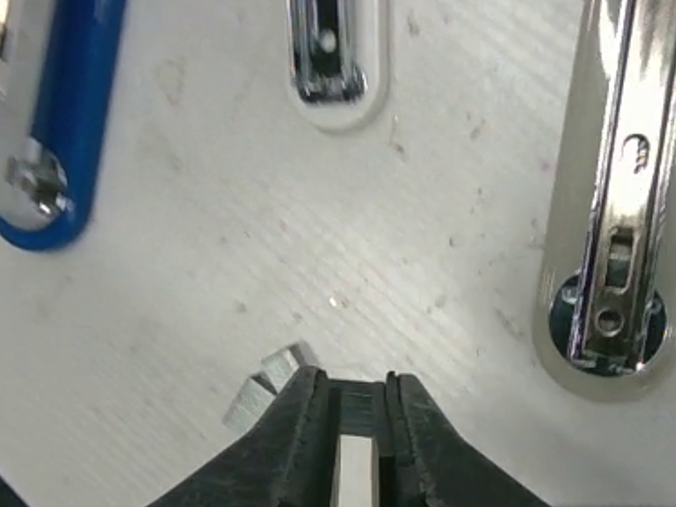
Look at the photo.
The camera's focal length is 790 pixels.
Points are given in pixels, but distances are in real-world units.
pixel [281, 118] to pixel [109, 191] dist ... 6 cm
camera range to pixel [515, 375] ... 21 cm
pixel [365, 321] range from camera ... 22 cm
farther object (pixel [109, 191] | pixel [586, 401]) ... pixel [109, 191]
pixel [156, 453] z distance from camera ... 25 cm
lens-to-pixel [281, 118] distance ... 23 cm
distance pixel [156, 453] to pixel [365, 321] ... 8 cm
